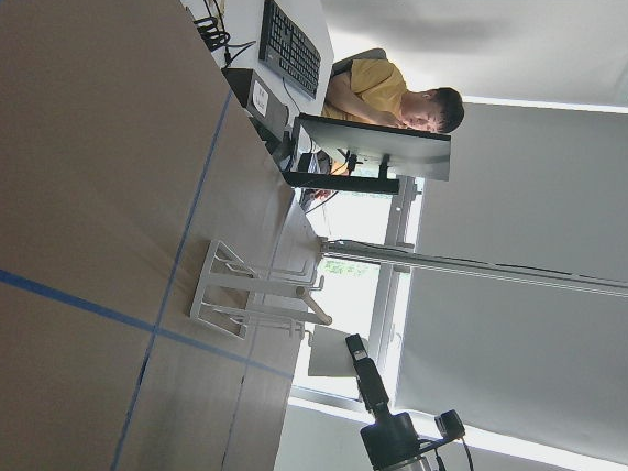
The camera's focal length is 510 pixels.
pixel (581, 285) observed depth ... 1354 millimetres
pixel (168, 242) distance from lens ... 707 millimetres
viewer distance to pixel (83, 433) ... 580 millimetres
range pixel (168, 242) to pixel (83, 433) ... 258 millimetres
